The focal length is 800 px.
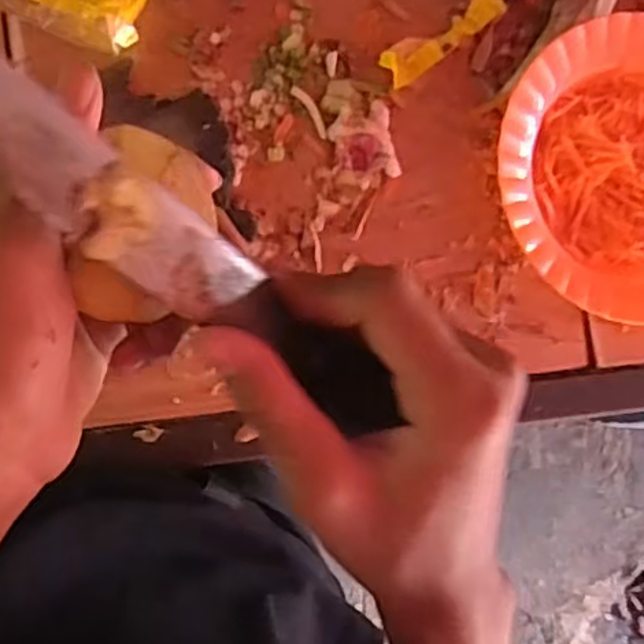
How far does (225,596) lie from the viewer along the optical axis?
369 millimetres

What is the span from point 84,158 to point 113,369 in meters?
0.335

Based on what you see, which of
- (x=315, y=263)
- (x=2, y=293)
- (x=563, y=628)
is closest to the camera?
(x=2, y=293)

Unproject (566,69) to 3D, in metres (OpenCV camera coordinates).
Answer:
(0.166, -0.176, 0.631)

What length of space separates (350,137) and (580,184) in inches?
6.81

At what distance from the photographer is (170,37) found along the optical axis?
23.11 inches

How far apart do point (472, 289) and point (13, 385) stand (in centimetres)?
44.1

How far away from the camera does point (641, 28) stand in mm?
653

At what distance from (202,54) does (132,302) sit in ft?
1.279

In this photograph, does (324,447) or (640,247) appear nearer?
(324,447)

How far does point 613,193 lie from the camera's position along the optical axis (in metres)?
0.645

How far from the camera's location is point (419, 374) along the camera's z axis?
0.797ft

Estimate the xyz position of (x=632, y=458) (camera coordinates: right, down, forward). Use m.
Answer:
(0.605, 0.284, 1.723)

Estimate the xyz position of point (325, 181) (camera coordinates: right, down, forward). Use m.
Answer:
(-0.002, -0.100, 0.602)

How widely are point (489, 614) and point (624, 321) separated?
385 millimetres

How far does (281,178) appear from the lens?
1.951ft

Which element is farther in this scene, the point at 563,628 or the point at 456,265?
the point at 563,628

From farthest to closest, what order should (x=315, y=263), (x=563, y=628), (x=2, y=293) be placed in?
(x=563, y=628)
(x=315, y=263)
(x=2, y=293)

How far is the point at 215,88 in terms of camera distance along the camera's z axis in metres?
0.591

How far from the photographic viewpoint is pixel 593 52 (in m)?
0.636

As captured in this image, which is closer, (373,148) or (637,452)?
(373,148)

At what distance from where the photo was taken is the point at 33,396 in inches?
9.13

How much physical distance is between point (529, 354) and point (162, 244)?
1.455 feet
